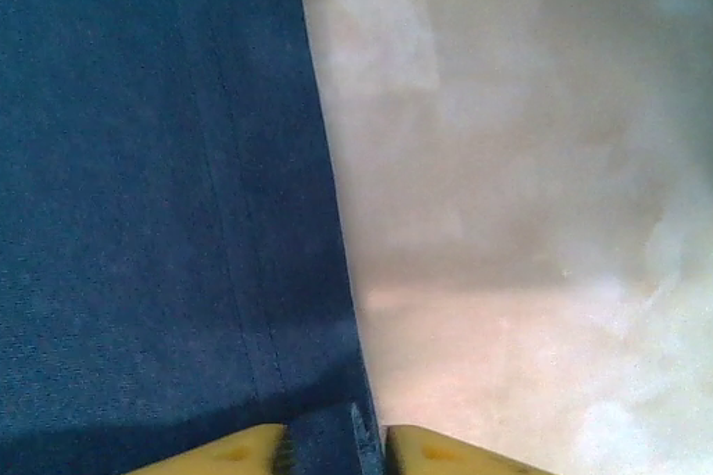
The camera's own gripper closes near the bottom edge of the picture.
> How far is it, along the gripper's heading, from the fingertips to the stitched hem @ (x=308, y=325), in metres?
About 0.033 meters, forward only.
> how far up or down should you move the gripper, in its own frame, to line up on the stitched hem @ (x=308, y=325), in metres?
0.004 meters up in the wrist view.
> How far do I need to slide sideways to line up with the stitched hem @ (x=308, y=325), in metres?
Roughly 0.006 meters left.
